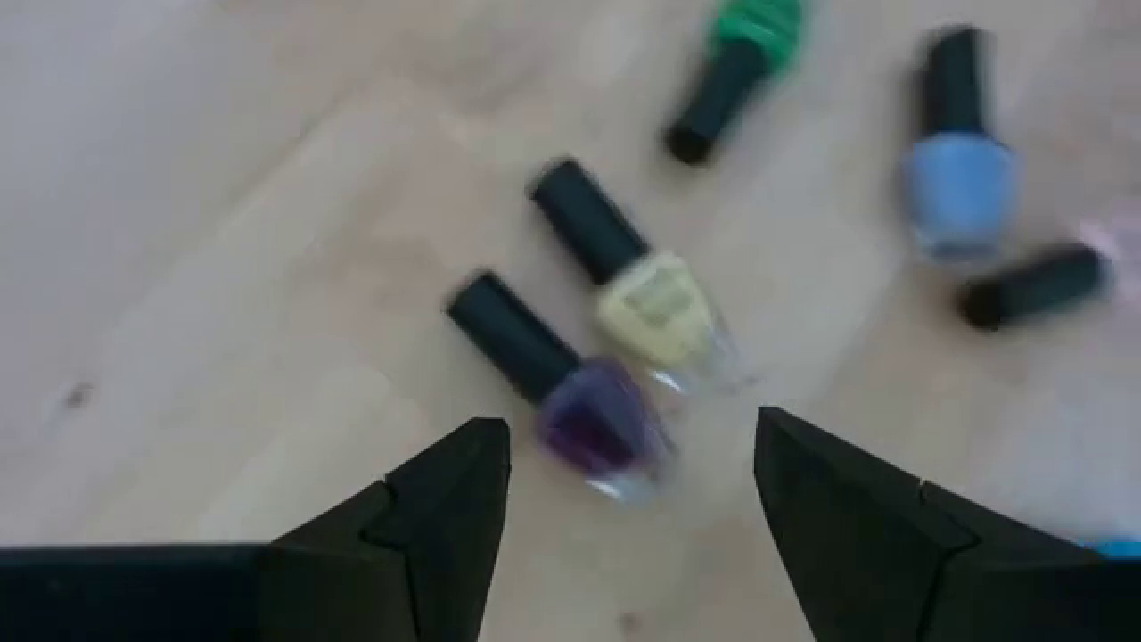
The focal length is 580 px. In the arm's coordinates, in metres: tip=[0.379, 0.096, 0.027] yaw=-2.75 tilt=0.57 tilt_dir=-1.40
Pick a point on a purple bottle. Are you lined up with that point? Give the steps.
Purple bottle: pixel (599, 425)
Where the gripper would land: (617, 429)
Error right in the picture ~ -0.004 m
Error up in the picture ~ 0.001 m
Picture right, in the arm's axes = (cos(yaw), sin(yaw)) = (cos(-2.75), sin(-2.75)) = (-0.924, -0.382)
Picture up, in the arm's axes = (-sin(yaw), cos(yaw)) = (0.382, -0.924)
Move = error right * picture right + error up * picture up = -0.004 * (-0.924, -0.382) + 0.001 * (0.382, -0.924) = (0.004, 0.001) m
Target = tip + move = (0.379, 0.096) + (0.004, 0.001) = (0.383, 0.097) m
Distance to move = sqrt(0.004**2 + 0.001**2) = 0.004 m
Lined up (within 0.02 m)? 0.004 < 0.02, so yes
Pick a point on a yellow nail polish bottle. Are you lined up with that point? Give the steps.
Yellow nail polish bottle: pixel (660, 318)
Where the gripper would land: (617, 429)
Error right in the picture ~ 0.013 m
Error up in the picture ~ 0.026 m
Picture right, in the arm's axes = (cos(yaw), sin(yaw)) = (cos(-2.75), sin(-2.75)) = (-0.924, -0.382)
Picture up, in the arm's axes = (-sin(yaw), cos(yaw)) = (0.382, -0.924)
Move = error right * picture right + error up * picture up = 0.013 * (-0.924, -0.382) + 0.026 * (0.382, -0.924) = (-0.002, -0.029) m
Target = tip + move = (0.379, 0.096) + (-0.002, -0.029) = (0.377, 0.067) m
Distance to move = sqrt((-0.002)**2 + (-0.029)**2) = 0.029 m
Lined up (within 0.02 m)? 0.029 >= 0.02, so no
